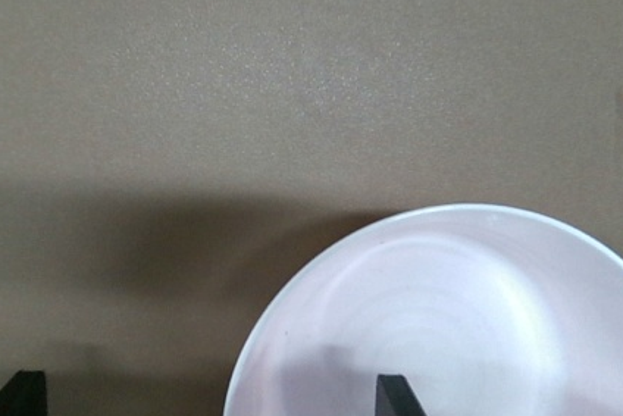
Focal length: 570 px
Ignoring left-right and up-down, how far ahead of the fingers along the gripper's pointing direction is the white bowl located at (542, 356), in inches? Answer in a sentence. Only counting the approach direction, the white bowl is forward of the fingertip plane by 0.4in.
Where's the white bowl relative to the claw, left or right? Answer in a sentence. In this image, the white bowl sits on the gripper's right.
